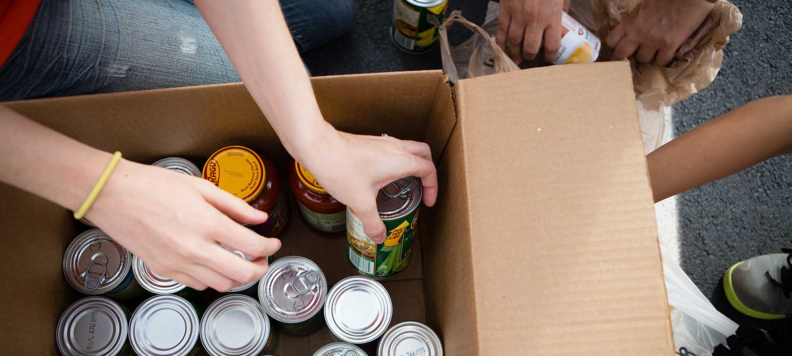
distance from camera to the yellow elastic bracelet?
454 millimetres
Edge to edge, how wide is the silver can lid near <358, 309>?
75 millimetres
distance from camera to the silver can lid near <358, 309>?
631 millimetres
